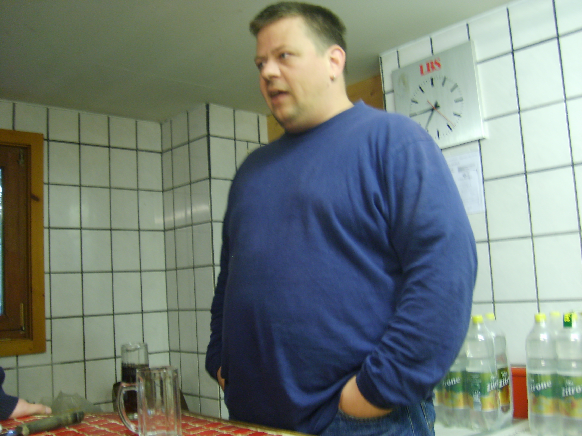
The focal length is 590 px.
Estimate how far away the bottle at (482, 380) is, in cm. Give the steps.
Opposite edges: (476, 315), (485, 430)
Actual size ≈ 34.2 cm
Apparent size = √((485 − 476)² + (430 − 315)²) = 115 px
Distance = focal length × actual size / apparent size = 590 × 34.2 / 115 = 175.5 cm
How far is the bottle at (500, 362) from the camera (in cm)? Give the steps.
Opposite edges: (492, 313), (509, 423)
Actual size ≈ 34.1 cm
Apparent size = √((509 − 492)² + (423 − 313)²) = 111 px
Distance = focal length × actual size / apparent size = 590 × 34.1 / 111 = 181.3 cm
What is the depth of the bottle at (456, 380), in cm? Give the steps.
Opposite edges: (462, 344), (467, 427)
Actual size ≈ 25.4 cm
Apparent size = √((467 − 462)² + (427 − 344)²) = 83 px
Distance = focal length × actual size / apparent size = 590 × 25.4 / 83 = 180.6 cm
